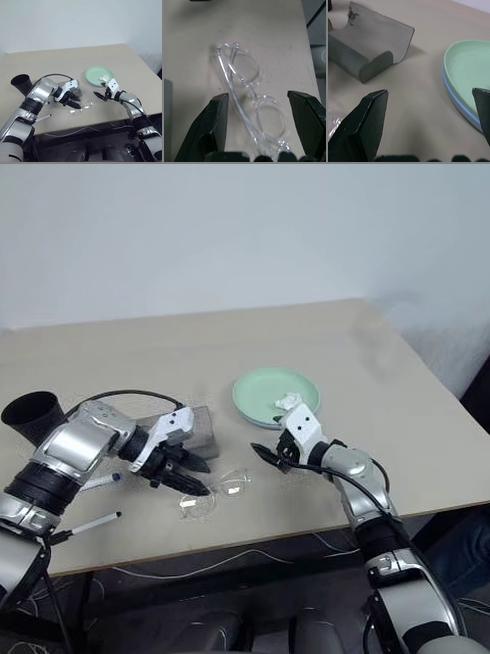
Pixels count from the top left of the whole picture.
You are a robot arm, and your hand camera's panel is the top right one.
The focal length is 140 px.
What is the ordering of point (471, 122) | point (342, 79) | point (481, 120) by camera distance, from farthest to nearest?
point (342, 79) → point (471, 122) → point (481, 120)

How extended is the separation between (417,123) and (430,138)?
20 millimetres

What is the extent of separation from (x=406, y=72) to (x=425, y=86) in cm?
3.7

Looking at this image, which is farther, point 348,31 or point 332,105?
point 348,31

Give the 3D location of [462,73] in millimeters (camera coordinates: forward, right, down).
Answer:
(211, 81, -12)

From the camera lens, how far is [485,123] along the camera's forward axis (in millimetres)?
83

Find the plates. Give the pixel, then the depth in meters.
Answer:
[473,75], 0.221 meters

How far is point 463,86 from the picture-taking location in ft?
0.642

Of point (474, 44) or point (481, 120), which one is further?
point (474, 44)

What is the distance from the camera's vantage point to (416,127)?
0.149 meters

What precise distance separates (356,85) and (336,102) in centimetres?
3.2

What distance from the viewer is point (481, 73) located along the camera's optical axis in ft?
0.750

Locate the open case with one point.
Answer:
(361, 50)

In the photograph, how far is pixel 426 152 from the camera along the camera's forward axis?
0.432 ft

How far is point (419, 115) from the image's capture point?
0.528 feet

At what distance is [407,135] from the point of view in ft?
0.463

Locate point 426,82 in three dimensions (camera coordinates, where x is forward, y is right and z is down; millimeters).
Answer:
(201, 25, 2)

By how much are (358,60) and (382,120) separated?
0.335 feet

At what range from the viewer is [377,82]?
0.191m
